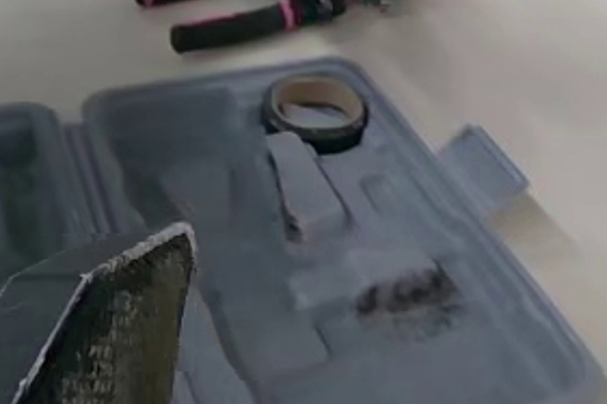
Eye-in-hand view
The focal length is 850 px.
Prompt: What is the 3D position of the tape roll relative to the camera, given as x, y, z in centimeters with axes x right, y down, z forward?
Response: (-4.5, -4.0, 36.0)

